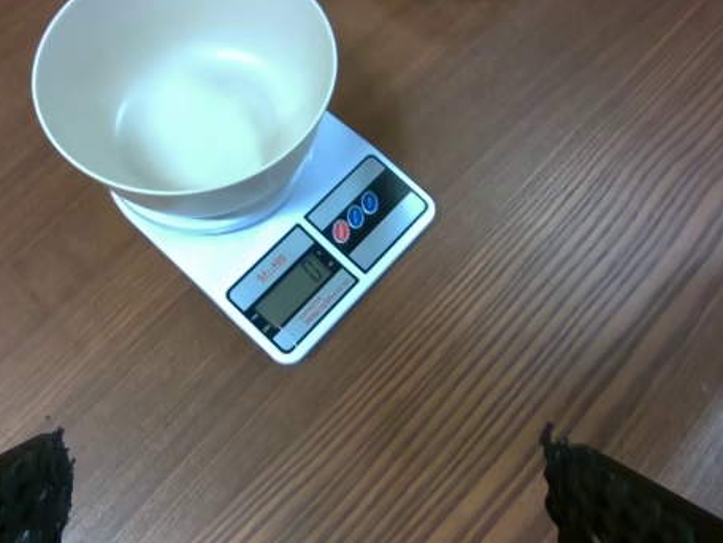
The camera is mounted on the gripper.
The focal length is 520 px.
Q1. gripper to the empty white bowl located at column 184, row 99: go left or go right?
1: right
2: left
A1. 2: left

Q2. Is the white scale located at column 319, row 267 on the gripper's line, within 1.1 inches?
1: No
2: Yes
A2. 1: No

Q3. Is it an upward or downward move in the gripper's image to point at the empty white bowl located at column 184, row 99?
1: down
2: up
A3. 2: up

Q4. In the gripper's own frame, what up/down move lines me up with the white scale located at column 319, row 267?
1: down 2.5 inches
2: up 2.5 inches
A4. 1: down 2.5 inches

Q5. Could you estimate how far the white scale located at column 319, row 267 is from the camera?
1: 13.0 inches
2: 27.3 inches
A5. 1: 13.0 inches

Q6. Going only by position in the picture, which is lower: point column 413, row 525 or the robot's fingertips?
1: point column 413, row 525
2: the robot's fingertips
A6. 1: point column 413, row 525

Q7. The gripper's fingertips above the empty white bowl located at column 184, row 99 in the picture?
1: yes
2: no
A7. 2: no

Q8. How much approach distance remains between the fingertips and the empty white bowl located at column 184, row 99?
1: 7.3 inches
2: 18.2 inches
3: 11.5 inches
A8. 3: 11.5 inches

